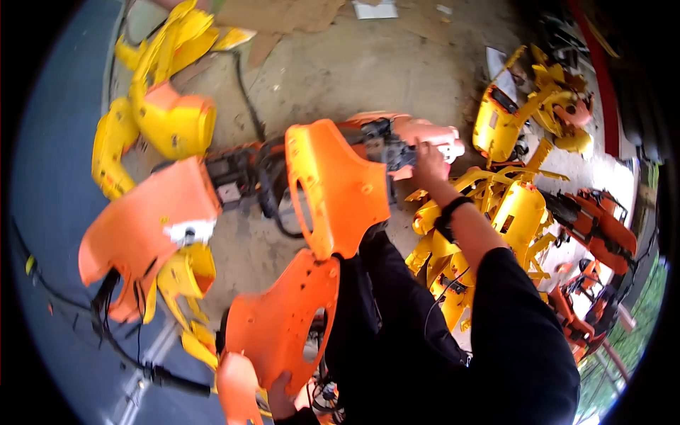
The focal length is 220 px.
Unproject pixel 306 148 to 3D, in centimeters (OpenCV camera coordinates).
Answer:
(-6.4, -11.7, 38.0)

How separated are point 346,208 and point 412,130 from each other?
337mm

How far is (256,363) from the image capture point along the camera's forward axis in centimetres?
29.7

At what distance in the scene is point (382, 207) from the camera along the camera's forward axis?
43.7 cm

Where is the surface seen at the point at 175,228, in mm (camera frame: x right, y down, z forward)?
(-428, 40, 439)

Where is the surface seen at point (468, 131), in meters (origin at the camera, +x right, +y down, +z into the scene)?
(0.676, -0.436, 0.958)

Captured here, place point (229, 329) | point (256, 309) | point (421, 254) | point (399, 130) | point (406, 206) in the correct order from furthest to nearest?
1. point (406, 206)
2. point (421, 254)
3. point (399, 130)
4. point (256, 309)
5. point (229, 329)

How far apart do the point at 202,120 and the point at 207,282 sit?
932mm

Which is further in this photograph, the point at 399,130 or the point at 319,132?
the point at 399,130

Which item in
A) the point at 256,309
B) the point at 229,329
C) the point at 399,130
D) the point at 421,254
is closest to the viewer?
the point at 229,329

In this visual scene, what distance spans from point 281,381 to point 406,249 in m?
0.96

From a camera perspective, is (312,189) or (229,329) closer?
(229,329)

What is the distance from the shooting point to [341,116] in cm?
97.6

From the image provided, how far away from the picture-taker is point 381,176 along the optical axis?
0.42 m

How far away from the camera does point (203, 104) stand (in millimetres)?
706

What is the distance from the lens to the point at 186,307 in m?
1.31

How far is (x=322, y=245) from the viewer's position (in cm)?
47.7

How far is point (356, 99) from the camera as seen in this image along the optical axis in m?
0.93

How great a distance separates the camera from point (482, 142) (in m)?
0.94

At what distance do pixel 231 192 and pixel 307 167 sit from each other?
561 mm

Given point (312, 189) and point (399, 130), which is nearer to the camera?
point (312, 189)

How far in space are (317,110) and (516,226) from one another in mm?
1158

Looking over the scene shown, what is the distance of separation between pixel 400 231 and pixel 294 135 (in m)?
0.92
